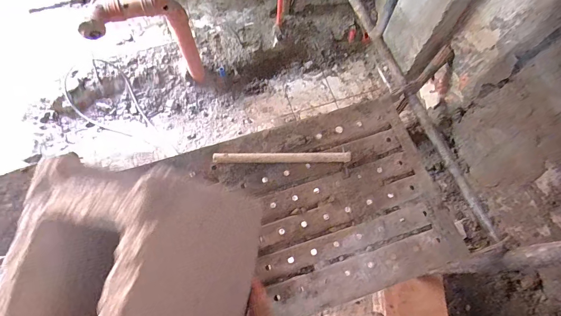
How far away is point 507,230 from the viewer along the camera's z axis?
1250mm

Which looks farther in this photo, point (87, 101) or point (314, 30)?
point (314, 30)

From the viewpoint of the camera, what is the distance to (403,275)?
26.53 inches

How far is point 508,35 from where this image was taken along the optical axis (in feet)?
3.233

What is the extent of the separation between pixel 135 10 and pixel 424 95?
1.154m

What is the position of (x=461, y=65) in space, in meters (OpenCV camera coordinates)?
(0.650, -0.331, 1.197)

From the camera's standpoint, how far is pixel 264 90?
1494mm

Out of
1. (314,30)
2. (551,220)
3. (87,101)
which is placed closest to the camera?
(551,220)

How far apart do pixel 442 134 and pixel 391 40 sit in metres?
0.456

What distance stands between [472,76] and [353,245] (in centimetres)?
84.8

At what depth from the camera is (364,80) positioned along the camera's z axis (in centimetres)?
151.9

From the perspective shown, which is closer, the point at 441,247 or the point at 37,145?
the point at 441,247

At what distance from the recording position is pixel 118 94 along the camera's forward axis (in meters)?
1.398

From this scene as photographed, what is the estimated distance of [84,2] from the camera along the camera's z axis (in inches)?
59.01

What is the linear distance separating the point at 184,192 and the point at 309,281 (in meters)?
0.524

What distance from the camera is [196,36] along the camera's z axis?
144.7cm

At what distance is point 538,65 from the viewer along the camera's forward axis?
3.122ft

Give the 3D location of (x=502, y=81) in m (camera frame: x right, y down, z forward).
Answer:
(0.718, -0.247, 1.076)

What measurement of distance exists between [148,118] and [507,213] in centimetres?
146.8

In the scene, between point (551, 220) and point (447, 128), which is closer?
point (551, 220)

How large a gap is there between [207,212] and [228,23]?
4.484ft

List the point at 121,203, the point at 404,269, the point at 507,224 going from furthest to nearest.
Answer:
1. the point at 507,224
2. the point at 404,269
3. the point at 121,203

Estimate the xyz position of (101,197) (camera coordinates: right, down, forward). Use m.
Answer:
(-0.105, 0.023, 0.195)
